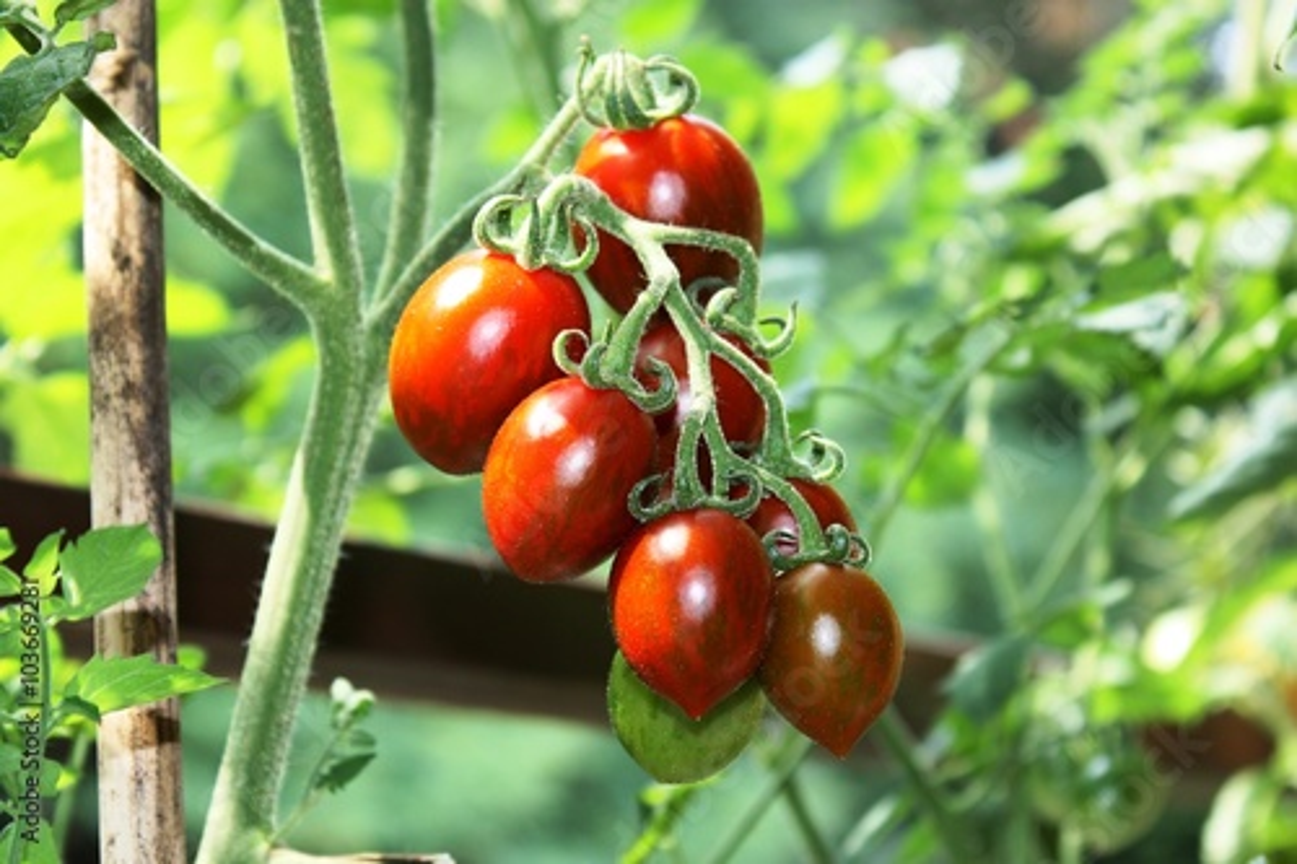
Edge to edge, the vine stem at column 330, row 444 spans 0.5 in.
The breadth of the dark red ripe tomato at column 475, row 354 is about 1.3 in.
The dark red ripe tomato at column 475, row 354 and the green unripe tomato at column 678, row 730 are 3.7 in apart.
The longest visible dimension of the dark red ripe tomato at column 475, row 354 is 1.8 in.
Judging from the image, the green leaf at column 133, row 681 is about 1.3 in long.
